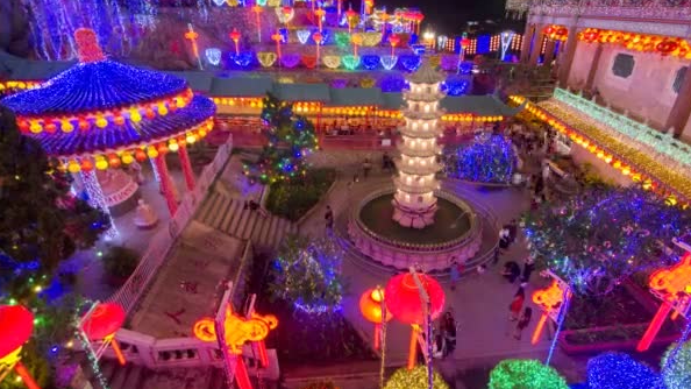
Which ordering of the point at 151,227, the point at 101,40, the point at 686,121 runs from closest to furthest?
the point at 151,227 → the point at 686,121 → the point at 101,40

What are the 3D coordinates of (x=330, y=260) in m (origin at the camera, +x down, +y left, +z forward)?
(2.29, 0.50, 13.21)

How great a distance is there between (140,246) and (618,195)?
17.1 m

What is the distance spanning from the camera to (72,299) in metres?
7.31

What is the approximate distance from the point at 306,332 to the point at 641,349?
11.0 meters

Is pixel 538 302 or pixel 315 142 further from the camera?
pixel 315 142

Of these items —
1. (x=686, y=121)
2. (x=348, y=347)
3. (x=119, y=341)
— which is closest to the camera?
(x=119, y=341)

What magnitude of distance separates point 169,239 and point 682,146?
21.0 m

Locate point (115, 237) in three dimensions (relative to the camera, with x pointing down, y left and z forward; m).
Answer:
(1.68, 9.07, 14.97)

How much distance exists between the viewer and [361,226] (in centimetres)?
1800

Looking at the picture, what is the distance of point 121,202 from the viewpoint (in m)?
16.4

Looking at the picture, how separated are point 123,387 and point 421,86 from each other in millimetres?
14736

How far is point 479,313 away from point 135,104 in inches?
557

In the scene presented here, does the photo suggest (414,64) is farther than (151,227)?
Yes

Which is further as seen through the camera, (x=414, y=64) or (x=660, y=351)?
(x=414, y=64)

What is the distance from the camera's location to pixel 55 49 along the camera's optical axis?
116 feet

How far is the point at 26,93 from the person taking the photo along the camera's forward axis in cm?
1348

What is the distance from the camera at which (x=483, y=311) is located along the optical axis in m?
14.2

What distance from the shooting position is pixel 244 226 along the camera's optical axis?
18.2 metres

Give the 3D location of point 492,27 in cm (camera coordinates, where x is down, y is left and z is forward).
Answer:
(-2993, -2640, 6814)

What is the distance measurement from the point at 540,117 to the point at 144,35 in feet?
114

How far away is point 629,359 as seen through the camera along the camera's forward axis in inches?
359

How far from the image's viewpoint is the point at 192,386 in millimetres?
10347
